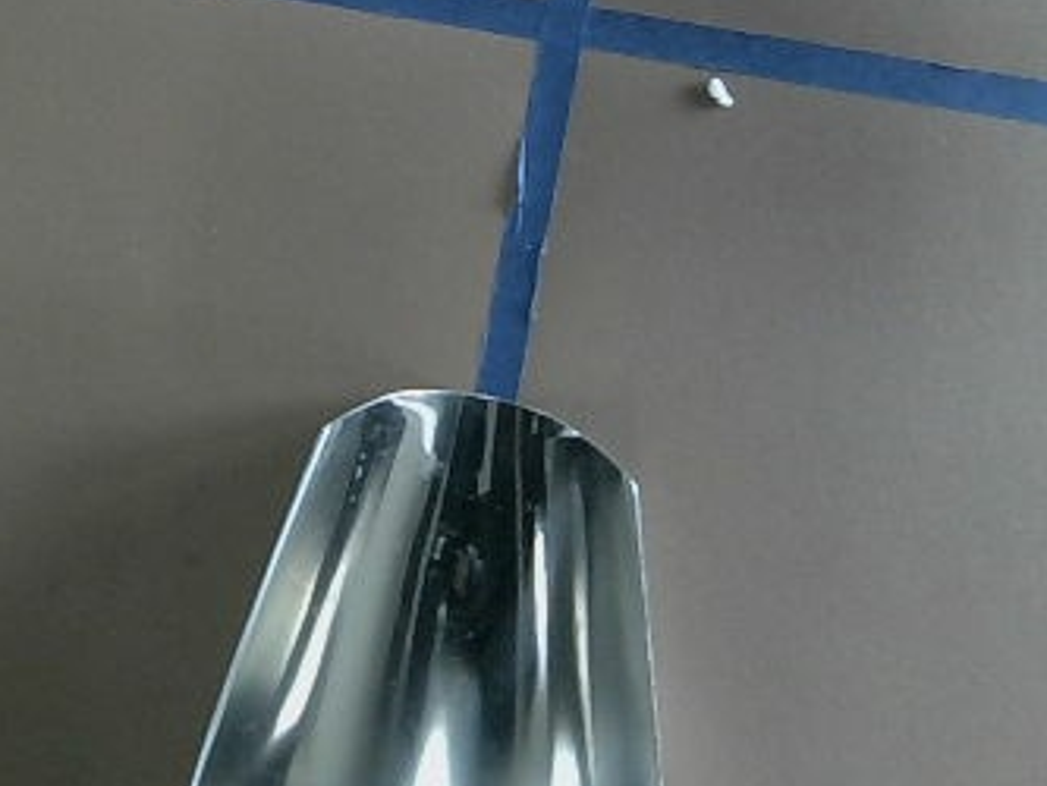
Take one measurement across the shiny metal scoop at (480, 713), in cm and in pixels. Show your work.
Physical size ≈ 9.3 cm
Edges: (218, 713), (652, 713)
Size in pixels = 652 - 218 = 434 px
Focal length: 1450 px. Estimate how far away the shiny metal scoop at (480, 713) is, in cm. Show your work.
Depth = focal length × physical size / size in pixels = 1450 × 9.3 / 434 = 31.1 cm
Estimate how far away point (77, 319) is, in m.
0.342
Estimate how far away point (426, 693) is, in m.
0.307
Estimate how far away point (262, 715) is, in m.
0.304
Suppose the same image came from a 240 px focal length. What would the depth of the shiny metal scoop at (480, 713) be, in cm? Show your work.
Depth = focal length × physical size / size in pixels = 240 × 9.3 / 434 = 5.1 cm
